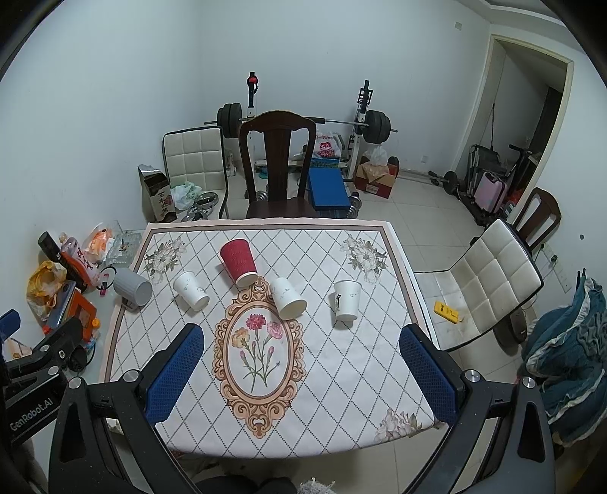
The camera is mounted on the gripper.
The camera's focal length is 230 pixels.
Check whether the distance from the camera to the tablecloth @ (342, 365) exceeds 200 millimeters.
yes
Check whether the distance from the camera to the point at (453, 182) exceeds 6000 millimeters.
no
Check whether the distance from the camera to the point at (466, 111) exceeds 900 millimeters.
yes
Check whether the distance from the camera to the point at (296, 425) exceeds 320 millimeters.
yes
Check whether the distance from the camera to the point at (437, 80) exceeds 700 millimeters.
yes
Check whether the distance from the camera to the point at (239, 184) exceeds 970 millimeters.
yes
